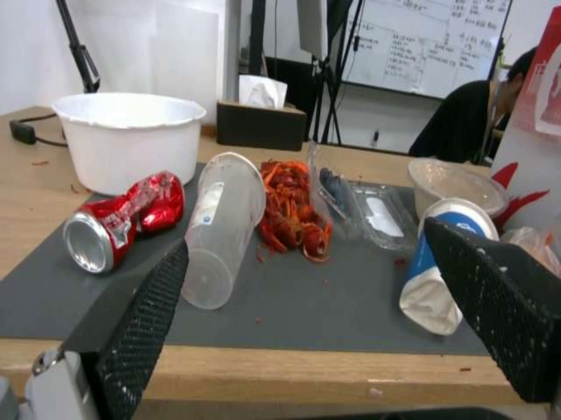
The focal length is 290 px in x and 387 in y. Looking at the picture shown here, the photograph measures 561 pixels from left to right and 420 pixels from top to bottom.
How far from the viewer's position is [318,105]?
97.10 inches

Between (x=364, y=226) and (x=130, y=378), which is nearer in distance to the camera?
(x=130, y=378)

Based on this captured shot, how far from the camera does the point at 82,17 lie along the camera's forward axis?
0.706 m

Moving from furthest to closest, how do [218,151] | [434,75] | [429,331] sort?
[434,75] > [218,151] > [429,331]

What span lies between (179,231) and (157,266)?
1.028 feet

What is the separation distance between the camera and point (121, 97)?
0.556 m

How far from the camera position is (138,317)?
0.269ft

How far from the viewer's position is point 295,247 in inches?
15.75

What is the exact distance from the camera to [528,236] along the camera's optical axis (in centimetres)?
36.0

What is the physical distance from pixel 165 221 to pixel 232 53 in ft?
2.014

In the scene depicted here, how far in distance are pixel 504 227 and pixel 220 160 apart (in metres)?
0.547

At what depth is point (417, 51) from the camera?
8.102 feet

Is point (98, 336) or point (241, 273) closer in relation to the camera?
point (98, 336)

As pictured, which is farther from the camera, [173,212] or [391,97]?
[391,97]

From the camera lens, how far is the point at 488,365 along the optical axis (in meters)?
0.284

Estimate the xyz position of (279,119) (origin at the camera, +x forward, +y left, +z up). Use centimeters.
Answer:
(73.6, 0.2, 18.2)

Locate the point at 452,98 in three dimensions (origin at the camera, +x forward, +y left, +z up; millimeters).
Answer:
(1729, -1058, 528)

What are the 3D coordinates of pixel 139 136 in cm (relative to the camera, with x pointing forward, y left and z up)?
(40.2, 20.0, 8.1)

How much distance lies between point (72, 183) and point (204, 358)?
37.1 centimetres

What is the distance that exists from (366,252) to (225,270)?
231mm

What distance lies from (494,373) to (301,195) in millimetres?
301

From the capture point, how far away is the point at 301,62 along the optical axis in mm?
2556

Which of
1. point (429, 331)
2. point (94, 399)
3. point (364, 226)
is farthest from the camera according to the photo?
point (364, 226)
